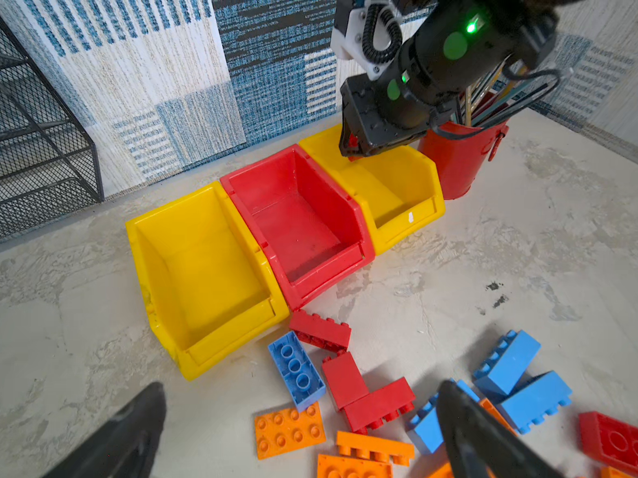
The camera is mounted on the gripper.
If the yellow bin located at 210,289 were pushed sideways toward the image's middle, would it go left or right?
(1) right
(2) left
1
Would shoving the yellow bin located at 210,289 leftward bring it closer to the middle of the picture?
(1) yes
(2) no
2
